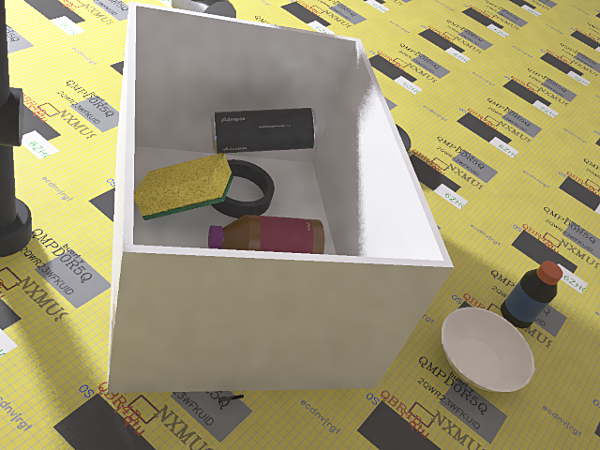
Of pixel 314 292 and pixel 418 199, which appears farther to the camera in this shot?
pixel 418 199

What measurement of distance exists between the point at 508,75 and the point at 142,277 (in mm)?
1108

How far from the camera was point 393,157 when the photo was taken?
29.16 inches

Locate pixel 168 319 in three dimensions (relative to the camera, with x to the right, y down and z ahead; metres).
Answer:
(-0.120, 0.086, 0.602)

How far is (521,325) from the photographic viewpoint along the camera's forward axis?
0.89 m

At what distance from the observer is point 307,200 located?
3.148 ft

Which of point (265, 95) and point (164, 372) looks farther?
point (265, 95)

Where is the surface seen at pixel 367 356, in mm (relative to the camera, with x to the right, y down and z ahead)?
(73, 142, 709)

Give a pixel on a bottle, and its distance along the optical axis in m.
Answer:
(269, 234), 0.808 m

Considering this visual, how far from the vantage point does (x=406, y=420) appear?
2.446 ft

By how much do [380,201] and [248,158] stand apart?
0.949 feet

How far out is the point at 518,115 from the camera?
130.7cm

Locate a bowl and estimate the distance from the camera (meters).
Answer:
(487, 350), 0.846 meters

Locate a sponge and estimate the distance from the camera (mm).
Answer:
(184, 187), 800 mm

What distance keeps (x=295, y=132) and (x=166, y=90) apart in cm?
19.1

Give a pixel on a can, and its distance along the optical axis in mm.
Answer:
(263, 130), 831 mm

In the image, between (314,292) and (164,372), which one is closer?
(314,292)

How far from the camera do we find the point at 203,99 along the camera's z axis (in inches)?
35.65

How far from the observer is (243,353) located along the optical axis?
2.182 ft

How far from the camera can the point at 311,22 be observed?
1349 mm

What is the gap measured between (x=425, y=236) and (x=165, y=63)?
42.2cm
